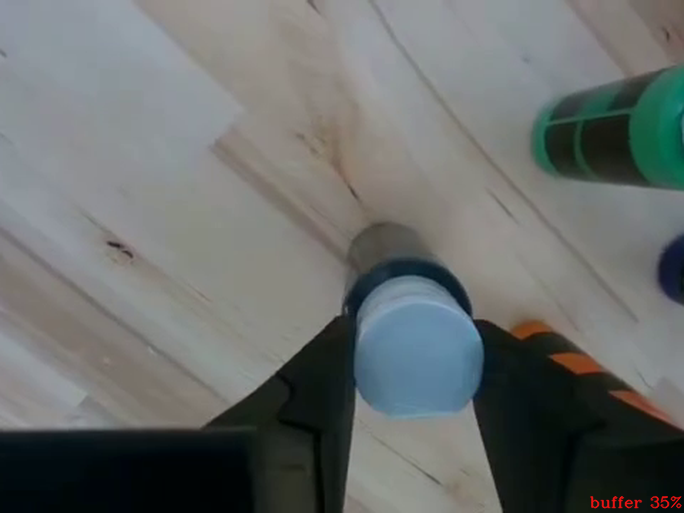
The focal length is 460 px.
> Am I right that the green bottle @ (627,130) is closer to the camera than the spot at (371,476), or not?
Yes
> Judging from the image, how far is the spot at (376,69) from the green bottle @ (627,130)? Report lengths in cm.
9 centimetres
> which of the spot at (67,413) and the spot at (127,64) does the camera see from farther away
The spot at (67,413)
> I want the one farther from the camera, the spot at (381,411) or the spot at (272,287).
The spot at (272,287)
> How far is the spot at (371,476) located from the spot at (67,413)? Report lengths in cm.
13 centimetres
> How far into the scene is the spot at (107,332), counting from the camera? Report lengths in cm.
19 centimetres
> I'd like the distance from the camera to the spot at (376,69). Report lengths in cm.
18 centimetres
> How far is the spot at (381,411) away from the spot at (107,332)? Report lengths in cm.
14 centimetres
